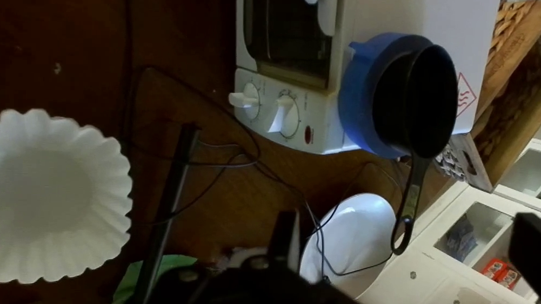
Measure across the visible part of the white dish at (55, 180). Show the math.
Physical size ~ 15.3 cm
Opposite edges: (55, 117), (55, 279)
Size in pixels = 279 - 117 = 162 px
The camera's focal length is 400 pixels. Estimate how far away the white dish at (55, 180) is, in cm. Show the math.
Distance = focal length * physical size / size in pixels = 400 * 15.3 / 162 = 37.8 cm
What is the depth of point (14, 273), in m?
0.355
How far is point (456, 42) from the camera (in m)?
0.404
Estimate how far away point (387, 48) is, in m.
0.314
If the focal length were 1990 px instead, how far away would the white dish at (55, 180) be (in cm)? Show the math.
Distance = focal length * physical size / size in pixels = 1990 * 15.3 / 162 = 187.9 cm
